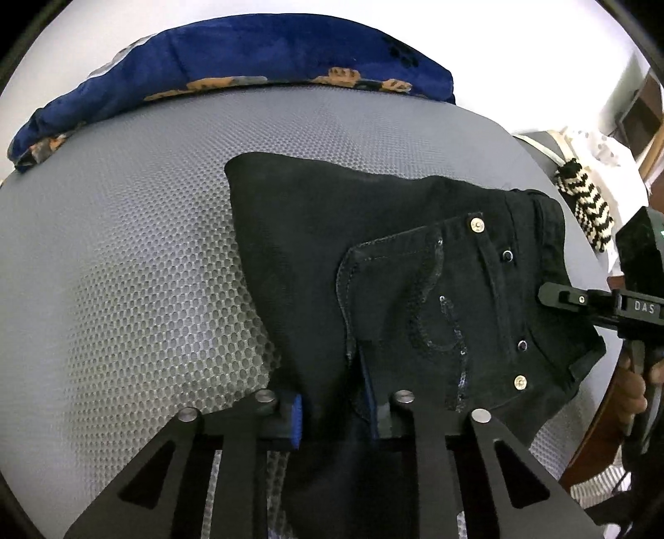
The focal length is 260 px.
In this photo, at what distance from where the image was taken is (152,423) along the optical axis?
101 mm

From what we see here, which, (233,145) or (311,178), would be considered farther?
(233,145)

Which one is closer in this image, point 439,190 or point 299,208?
point 299,208

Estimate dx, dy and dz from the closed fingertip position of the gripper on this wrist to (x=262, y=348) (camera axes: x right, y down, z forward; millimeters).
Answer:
(-39, 3, 5)

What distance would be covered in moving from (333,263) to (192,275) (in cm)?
8.9

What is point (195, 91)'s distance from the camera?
239 millimetres

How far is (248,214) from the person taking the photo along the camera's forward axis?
5.33 inches

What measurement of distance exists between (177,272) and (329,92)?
32.0 centimetres

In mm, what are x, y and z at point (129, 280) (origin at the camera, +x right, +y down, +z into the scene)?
(-137, 0, 133)

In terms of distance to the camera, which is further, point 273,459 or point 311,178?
point 311,178

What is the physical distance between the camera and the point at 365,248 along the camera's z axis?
0.489 feet

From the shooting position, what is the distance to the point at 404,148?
0.258 metres

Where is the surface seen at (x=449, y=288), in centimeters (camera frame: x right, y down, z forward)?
(7.4, 0.5, 14.9)

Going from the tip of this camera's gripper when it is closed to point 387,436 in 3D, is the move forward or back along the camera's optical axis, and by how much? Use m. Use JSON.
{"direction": "back", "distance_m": 0.064}

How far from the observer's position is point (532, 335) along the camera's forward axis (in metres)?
0.146

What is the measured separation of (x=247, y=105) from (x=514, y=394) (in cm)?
38.8

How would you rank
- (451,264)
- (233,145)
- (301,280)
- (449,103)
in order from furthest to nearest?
(449,103)
(233,145)
(451,264)
(301,280)

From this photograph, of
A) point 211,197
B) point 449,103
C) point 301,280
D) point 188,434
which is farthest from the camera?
point 449,103

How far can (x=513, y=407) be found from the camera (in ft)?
0.413

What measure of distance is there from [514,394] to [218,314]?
0.200 meters

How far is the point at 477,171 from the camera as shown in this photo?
0.280m

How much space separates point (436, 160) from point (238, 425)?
31.2 centimetres

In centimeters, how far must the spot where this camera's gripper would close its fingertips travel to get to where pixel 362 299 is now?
3.1

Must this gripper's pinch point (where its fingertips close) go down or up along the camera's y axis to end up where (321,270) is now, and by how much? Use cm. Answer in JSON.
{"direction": "up", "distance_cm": 4.0}

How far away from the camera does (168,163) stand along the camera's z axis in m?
0.183

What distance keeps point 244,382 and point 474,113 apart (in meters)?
0.639

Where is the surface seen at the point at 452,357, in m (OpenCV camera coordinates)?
(0.072, 0.046, 0.136)
